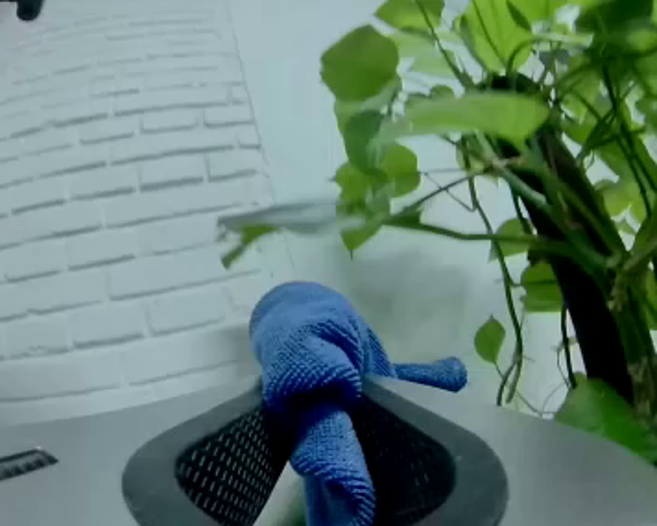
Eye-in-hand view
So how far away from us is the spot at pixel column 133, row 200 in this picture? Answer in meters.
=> About 0.44 m.
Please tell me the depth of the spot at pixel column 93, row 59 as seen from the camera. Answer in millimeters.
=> Its depth is about 480 mm.
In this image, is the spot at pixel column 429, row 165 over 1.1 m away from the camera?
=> No
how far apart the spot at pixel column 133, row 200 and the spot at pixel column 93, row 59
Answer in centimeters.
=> It comes to 48 cm.
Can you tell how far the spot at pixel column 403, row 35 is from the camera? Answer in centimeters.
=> 32 cm or so.
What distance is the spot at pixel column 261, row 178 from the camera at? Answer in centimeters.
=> It's roughly 53 cm from the lens.
